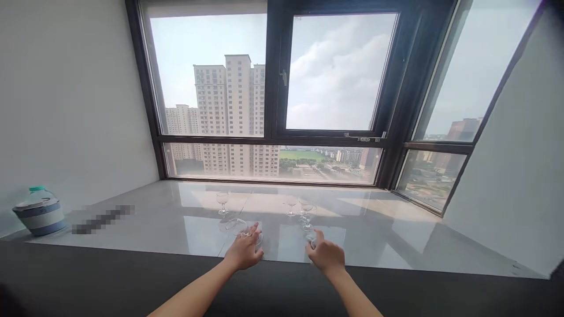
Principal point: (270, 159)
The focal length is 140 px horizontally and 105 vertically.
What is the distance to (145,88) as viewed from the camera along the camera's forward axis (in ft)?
2.99

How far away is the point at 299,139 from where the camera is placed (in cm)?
104.1

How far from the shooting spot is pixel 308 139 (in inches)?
42.04

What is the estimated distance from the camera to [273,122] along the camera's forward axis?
938 mm

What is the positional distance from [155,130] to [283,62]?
1103mm

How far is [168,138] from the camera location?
3.568ft

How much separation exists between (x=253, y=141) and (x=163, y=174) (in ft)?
2.87

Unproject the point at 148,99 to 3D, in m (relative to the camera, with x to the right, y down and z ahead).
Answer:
(-0.843, -0.547, 0.944)

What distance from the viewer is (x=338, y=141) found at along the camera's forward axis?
105.6 centimetres

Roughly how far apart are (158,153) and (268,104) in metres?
1.00

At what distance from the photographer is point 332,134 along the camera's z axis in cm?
99.0

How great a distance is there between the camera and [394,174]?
98.2 cm

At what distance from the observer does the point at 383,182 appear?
1035 millimetres

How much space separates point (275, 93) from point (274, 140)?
0.40m

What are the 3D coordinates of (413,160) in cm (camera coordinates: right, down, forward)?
(97.4, 1.7, 93.2)

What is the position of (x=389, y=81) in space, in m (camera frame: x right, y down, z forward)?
(0.740, -0.644, 0.848)
